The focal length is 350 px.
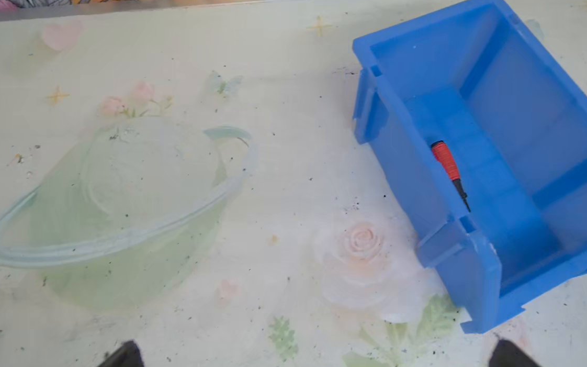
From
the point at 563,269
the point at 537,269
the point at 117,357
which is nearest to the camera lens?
the point at 117,357

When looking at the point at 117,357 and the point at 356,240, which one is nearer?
the point at 117,357

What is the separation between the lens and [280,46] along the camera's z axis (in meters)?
0.448

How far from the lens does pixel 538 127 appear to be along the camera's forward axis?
312 mm

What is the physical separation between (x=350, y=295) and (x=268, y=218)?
0.353ft

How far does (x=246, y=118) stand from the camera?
411 millimetres

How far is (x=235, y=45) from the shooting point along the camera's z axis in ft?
1.486

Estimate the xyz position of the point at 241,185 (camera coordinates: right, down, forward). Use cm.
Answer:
(-5.3, 0.0, 38.0)

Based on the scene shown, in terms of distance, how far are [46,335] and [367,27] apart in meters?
0.463

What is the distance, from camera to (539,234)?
1.107 ft

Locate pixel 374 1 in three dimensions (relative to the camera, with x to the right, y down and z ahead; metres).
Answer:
(0.114, -0.236, 0.469)

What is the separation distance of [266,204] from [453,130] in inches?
8.83

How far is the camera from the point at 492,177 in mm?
363

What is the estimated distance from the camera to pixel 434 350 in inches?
12.19

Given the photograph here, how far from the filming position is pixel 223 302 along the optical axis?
0.338 metres

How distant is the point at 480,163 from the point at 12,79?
55.7cm

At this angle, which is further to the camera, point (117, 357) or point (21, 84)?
point (21, 84)

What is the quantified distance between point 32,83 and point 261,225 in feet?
1.088

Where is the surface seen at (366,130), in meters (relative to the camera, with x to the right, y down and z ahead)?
(0.077, -0.053, 0.360)

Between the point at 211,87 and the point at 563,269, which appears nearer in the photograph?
the point at 563,269

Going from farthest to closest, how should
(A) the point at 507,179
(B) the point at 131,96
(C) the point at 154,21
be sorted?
(C) the point at 154,21 > (B) the point at 131,96 > (A) the point at 507,179

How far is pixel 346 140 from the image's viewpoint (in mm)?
392

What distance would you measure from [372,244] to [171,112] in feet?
0.875
